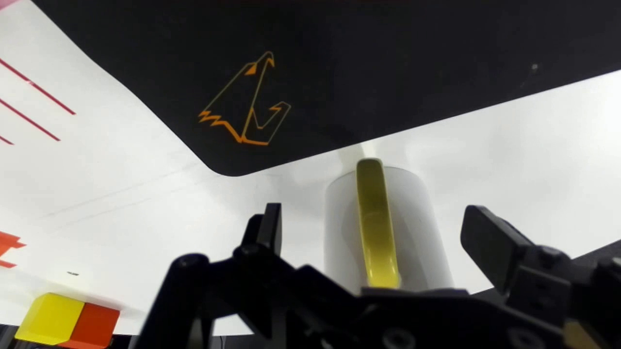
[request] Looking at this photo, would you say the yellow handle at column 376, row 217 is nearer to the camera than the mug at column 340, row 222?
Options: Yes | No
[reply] Yes
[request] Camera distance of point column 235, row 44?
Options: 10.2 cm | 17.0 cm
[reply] 17.0 cm
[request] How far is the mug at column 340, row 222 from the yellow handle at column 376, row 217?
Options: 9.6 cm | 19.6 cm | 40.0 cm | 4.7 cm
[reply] 4.7 cm
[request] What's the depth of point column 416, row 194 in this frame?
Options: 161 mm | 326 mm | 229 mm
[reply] 229 mm
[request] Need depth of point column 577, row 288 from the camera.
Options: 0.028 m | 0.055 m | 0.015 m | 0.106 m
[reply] 0.106 m
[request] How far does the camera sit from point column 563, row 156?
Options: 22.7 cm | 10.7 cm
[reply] 22.7 cm
